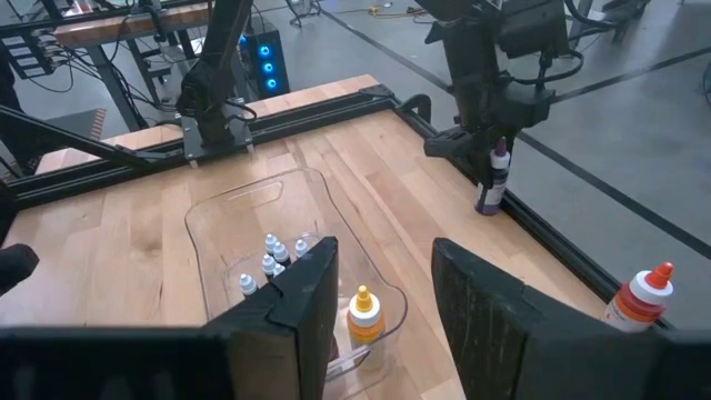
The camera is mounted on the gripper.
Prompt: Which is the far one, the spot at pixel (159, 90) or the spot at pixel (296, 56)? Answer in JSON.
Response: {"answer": "spot at pixel (296, 56)"}

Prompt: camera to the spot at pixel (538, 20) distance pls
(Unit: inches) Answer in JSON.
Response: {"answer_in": 14.7}

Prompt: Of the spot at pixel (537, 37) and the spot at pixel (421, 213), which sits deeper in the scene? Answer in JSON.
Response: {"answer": "spot at pixel (421, 213)"}

